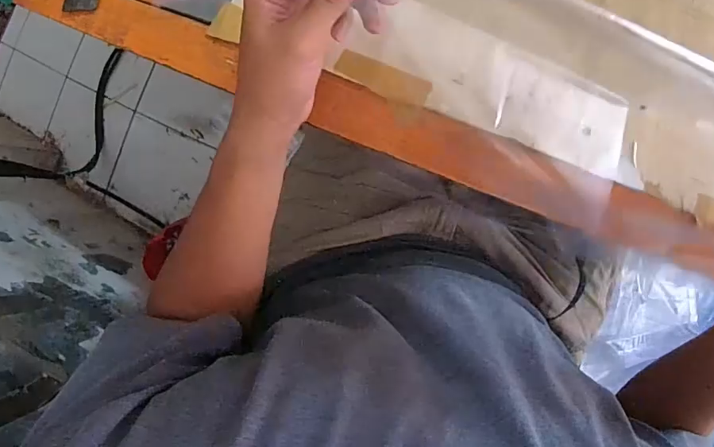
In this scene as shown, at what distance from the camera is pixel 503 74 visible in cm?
36.7

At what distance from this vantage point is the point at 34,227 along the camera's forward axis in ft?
2.969

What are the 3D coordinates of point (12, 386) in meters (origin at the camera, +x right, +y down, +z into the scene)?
(-0.404, 0.227, 0.465)

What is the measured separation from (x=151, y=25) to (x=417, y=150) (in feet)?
0.895

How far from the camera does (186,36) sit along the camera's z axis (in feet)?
1.311

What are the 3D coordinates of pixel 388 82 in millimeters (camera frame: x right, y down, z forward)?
(26, -113, 382)

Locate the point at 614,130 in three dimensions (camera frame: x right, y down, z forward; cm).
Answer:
(21.6, -6.7, 36.3)

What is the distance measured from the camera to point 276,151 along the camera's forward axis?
0.338m

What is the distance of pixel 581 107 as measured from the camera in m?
0.364

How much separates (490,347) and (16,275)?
30.15 inches

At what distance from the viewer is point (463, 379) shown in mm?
282

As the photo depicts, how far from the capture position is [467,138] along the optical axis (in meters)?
0.384

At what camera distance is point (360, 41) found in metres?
0.375

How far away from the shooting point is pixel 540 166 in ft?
1.242
